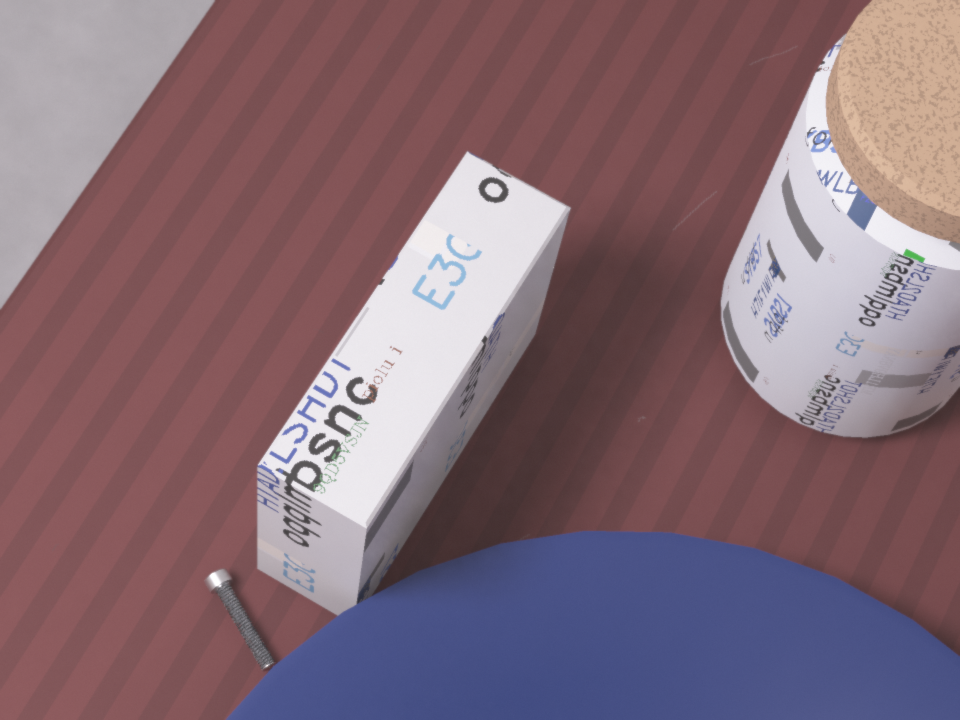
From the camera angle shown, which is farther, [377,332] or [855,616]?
[855,616]

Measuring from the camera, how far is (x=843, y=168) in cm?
47.9

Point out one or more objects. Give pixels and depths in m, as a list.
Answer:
- box (407,386): 0.487 m

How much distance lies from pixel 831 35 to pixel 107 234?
20.8 centimetres

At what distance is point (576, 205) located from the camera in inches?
23.30

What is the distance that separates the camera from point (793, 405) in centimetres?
56.0

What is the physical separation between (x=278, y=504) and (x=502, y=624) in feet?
0.224

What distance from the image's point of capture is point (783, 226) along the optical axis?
0.512 m

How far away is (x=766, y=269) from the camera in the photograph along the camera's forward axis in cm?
53.0

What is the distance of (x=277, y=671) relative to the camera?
20.17 inches

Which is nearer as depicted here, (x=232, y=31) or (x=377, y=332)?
(x=377, y=332)

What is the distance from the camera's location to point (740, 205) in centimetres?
59.6

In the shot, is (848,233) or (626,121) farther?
(626,121)

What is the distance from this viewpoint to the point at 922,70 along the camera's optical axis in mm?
472

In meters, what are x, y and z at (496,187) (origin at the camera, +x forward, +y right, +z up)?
(0.509, 0.004, 0.039)

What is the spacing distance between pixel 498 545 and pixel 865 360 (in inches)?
3.82

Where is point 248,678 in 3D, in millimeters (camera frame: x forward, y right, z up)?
(533, -55, -76)

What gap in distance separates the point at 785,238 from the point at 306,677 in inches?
5.90
